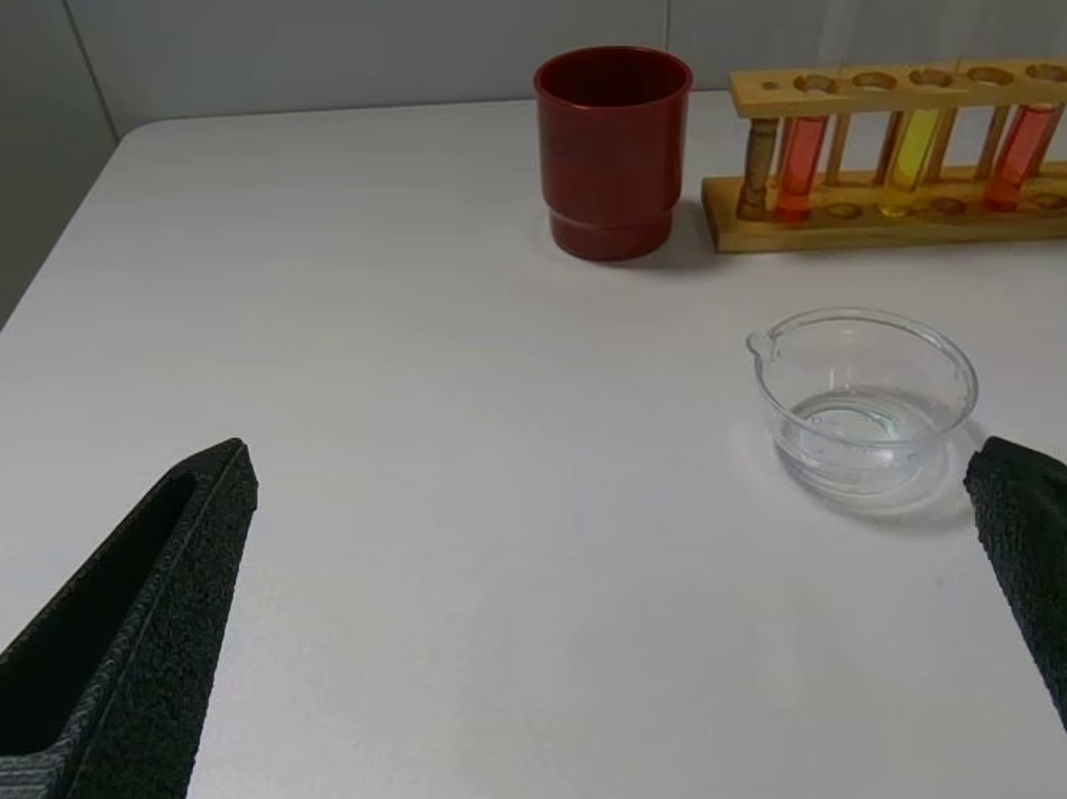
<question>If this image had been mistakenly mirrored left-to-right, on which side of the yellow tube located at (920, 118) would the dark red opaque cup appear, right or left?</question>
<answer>Right</answer>
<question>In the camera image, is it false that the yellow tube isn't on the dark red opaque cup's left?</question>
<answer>No</answer>
